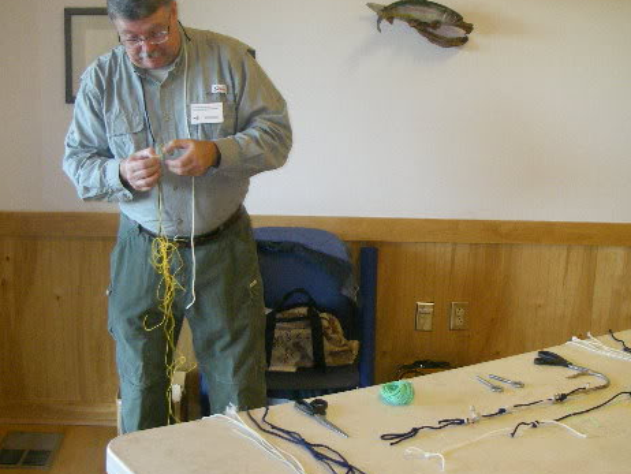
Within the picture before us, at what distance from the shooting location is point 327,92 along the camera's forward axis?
3.26 metres

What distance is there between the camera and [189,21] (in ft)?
10.4

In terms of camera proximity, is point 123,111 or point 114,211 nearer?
point 123,111

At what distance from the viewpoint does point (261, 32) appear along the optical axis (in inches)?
126

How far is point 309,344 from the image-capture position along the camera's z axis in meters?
2.89

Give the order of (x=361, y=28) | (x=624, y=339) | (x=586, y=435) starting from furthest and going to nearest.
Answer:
(x=361, y=28) > (x=624, y=339) > (x=586, y=435)

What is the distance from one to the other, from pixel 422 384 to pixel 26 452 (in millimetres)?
1767

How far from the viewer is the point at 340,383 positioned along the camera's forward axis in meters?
2.84

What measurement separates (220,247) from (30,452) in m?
1.28

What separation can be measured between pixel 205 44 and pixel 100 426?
5.42 ft

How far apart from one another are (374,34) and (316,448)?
76.9 inches

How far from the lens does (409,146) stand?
10.9 feet

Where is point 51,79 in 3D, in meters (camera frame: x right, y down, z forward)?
(-0.92, -0.55, 3.18)

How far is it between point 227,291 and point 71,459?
1.10m

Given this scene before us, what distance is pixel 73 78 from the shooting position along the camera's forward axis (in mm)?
3165

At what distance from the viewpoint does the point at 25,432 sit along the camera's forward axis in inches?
130

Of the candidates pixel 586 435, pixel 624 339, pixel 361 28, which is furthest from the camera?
pixel 361 28

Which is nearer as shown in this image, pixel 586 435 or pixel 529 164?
pixel 586 435

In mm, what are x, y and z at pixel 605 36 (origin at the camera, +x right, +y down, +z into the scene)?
(1029, -712, 3302)

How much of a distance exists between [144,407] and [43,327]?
1.02 meters

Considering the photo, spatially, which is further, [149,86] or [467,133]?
[467,133]

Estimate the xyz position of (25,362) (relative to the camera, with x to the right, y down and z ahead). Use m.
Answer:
(-1.08, 0.47, 3.38)

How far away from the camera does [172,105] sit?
92.3 inches
